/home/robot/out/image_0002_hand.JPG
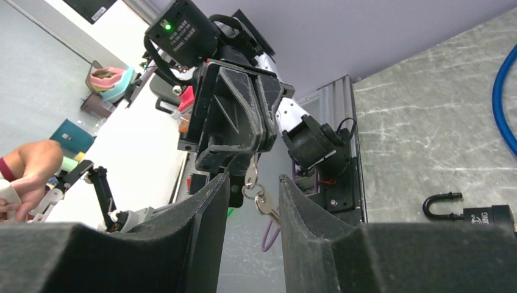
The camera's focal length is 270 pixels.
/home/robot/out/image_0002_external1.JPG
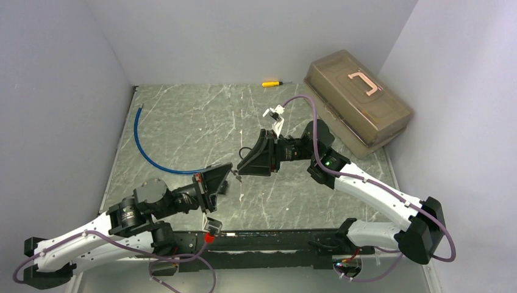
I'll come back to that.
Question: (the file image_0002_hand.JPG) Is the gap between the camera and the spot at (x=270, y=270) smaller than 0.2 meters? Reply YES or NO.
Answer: NO

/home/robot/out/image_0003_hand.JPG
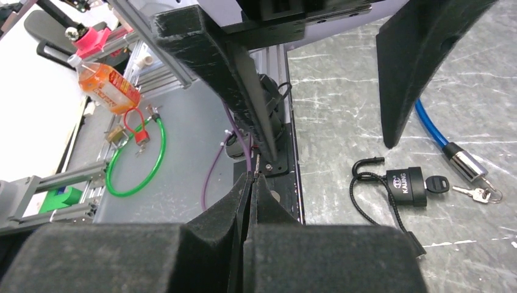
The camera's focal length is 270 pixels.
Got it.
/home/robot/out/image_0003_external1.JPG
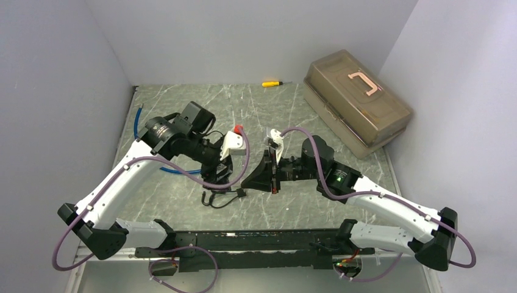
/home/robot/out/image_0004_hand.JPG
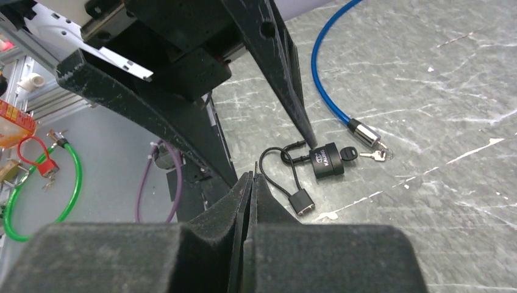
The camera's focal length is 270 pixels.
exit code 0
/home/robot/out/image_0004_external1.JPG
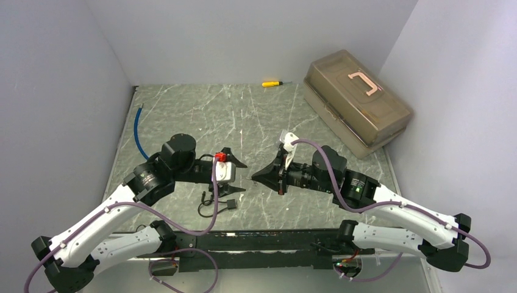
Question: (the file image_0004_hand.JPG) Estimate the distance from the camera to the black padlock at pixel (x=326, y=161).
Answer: 0.444 meters

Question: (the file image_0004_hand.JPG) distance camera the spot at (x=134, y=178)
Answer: 0.549 meters

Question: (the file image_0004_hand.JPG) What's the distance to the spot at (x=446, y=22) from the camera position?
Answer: 0.571 meters

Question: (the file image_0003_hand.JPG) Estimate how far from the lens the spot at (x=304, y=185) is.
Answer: 0.467 meters

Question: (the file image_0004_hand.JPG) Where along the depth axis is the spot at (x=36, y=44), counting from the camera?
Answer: 0.569 meters

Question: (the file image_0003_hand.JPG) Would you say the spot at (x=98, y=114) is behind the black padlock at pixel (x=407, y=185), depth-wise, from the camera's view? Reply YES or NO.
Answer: YES

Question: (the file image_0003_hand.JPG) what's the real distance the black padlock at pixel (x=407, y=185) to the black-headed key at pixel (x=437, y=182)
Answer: 0.040 meters

